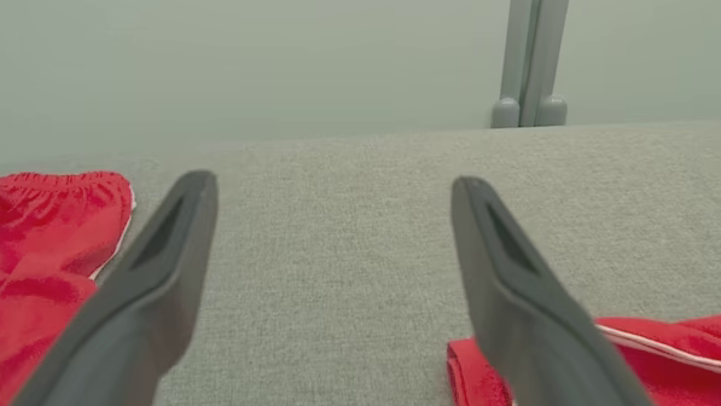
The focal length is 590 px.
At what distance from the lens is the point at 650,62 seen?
86.0cm

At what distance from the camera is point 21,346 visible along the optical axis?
10.10 inches

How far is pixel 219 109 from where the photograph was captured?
827mm

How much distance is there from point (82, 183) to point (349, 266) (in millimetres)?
180

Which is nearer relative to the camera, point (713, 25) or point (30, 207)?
point (30, 207)

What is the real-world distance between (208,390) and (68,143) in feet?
2.268

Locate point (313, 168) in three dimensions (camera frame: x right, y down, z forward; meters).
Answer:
(-0.034, -0.026, 0.428)

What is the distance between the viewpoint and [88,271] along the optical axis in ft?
1.006

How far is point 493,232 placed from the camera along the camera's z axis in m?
0.093

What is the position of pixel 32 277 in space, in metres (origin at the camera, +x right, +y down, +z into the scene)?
(-0.164, 0.037, 0.284)

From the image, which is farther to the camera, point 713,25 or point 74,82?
point 713,25

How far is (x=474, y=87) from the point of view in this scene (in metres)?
0.856

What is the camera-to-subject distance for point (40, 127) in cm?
80.8

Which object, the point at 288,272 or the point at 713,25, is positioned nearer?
the point at 288,272

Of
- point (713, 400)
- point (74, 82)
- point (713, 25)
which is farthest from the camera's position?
point (713, 25)

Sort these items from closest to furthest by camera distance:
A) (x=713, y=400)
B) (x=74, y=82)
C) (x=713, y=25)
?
(x=713, y=400) → (x=74, y=82) → (x=713, y=25)

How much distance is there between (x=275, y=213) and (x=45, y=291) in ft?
0.463

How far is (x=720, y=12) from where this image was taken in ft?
2.715

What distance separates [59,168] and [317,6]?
0.439 meters

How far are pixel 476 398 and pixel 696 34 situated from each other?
79.9 cm

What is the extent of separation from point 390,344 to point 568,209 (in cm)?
16.0

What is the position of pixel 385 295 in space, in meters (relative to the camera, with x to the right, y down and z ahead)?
(0.013, 0.047, 0.308)

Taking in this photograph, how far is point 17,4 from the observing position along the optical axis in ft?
2.345
